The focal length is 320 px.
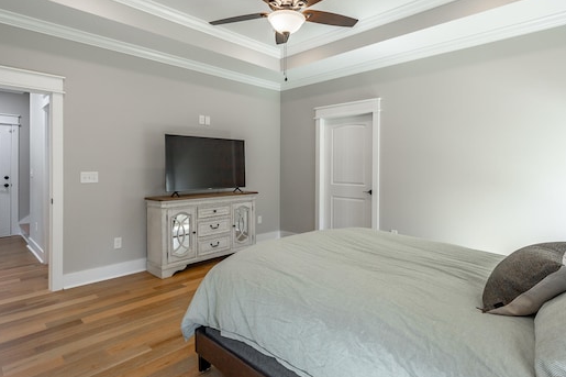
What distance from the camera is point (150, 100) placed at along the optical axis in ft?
12.4

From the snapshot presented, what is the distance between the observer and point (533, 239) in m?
3.18

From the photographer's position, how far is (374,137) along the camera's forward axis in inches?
165

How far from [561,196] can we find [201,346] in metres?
3.32

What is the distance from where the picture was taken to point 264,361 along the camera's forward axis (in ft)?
5.23

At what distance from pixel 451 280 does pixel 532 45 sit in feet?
9.18

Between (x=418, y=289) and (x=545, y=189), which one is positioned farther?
(x=545, y=189)

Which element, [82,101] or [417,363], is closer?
[417,363]

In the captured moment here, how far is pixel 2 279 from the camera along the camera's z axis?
3.49m

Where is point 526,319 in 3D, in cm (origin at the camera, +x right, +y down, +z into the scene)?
(91, 48, 125)

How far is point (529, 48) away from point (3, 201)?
25.7 ft

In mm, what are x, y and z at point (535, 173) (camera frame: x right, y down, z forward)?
(2407, -155, 3119)

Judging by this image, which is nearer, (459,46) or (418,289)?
(418,289)

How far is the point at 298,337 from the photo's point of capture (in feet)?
4.57

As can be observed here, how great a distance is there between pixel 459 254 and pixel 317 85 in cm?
343

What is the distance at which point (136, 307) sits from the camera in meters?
2.89

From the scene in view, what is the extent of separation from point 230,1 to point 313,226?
10.7ft

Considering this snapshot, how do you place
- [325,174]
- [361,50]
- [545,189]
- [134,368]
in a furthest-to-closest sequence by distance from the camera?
[325,174], [361,50], [545,189], [134,368]

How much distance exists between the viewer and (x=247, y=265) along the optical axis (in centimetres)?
186

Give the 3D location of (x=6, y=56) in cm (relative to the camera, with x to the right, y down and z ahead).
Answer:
(-254, -121, 281)

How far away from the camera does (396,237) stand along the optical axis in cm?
249

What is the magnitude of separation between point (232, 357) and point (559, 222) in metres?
3.15

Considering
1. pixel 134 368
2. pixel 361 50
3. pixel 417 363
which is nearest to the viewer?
pixel 417 363
